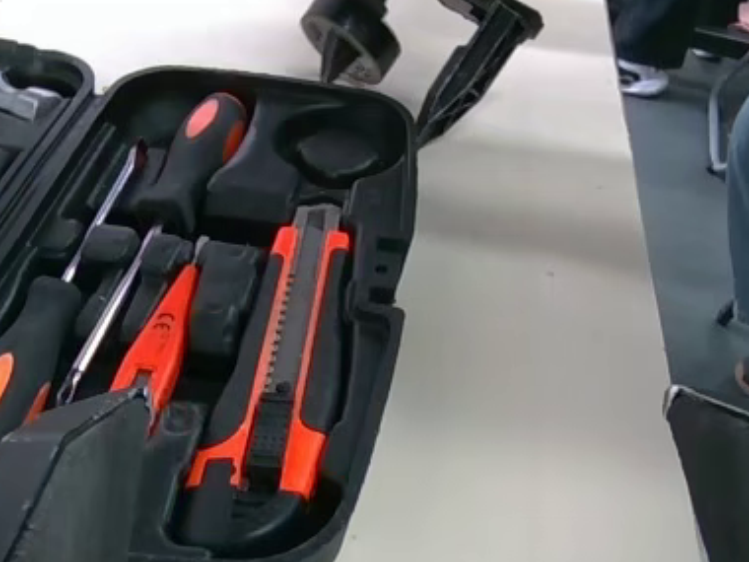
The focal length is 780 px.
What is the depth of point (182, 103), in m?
0.353
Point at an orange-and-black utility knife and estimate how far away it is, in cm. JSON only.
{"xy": [255, 470], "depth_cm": 22.5}
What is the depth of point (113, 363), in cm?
25.7
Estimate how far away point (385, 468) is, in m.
0.251
